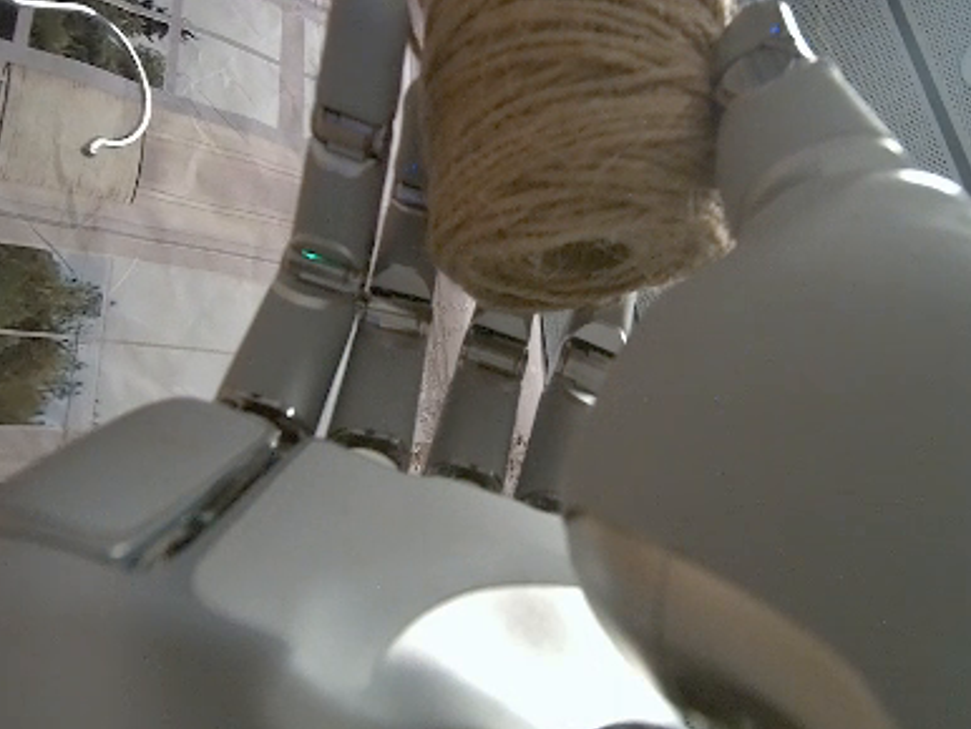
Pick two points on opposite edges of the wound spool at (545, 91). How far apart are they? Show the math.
Real size ≈ 5.2 cm
Edge pixels: (421, 91), (713, 91)
Size in pixels = 713 - 421 = 292 px
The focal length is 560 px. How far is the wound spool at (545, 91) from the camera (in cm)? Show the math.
Distance from the camera = focal length * real size / size in pixels = 560 * 5.2 / 292 = 10.0 cm
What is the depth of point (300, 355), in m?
0.096
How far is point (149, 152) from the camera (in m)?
0.571
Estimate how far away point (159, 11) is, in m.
0.618
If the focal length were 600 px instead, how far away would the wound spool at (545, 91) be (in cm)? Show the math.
Distance from the camera = focal length * real size / size in pixels = 600 * 5.2 / 292 = 10.7 cm
